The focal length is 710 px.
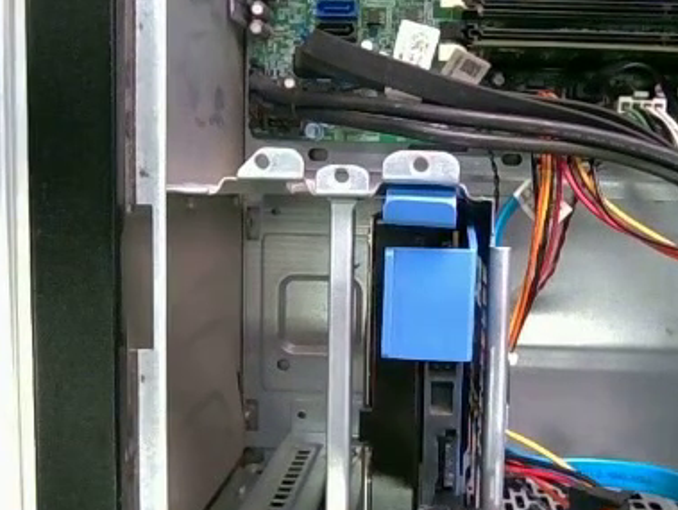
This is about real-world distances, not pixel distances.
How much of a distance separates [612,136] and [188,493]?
0.602ft

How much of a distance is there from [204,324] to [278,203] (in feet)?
0.25

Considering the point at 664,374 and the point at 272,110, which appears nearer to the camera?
the point at 272,110

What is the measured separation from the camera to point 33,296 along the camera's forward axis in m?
0.16

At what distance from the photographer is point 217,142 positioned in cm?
27.5

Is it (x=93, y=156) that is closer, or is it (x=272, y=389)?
(x=93, y=156)

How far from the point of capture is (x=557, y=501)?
0.652 feet

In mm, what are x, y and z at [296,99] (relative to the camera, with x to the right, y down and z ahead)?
(-15, -55, 253)

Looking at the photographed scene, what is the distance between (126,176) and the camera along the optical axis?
0.16 m

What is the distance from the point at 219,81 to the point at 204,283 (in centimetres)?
7.7

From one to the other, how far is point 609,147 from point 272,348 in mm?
175

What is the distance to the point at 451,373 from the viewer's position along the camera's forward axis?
16.7 centimetres

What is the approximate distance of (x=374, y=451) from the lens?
0.17m

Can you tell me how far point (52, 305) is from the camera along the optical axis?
15.6 centimetres

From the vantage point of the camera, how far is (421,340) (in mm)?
162

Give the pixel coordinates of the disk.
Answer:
(439, 417)

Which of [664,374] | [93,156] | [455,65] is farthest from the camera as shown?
[664,374]

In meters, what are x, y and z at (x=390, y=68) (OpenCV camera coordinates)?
(0.017, -0.060, 0.228)
